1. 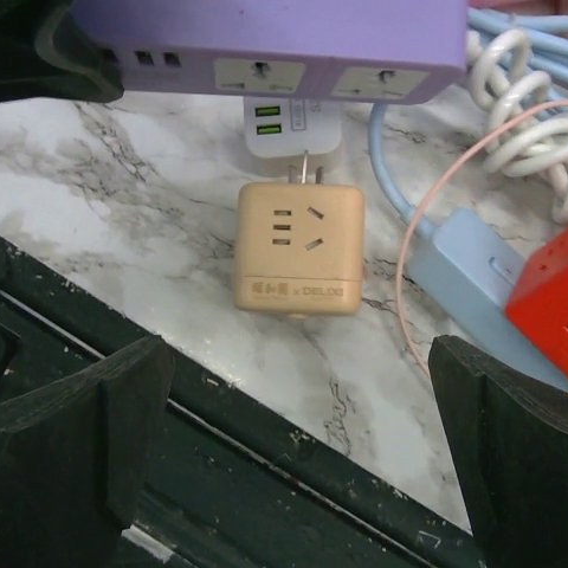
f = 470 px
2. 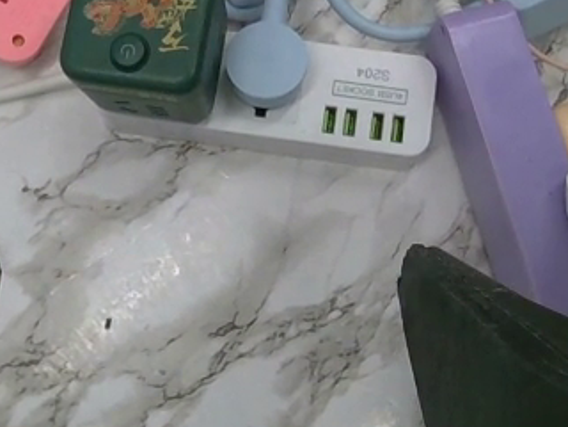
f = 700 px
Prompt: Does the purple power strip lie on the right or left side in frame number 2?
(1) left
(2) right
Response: (2) right

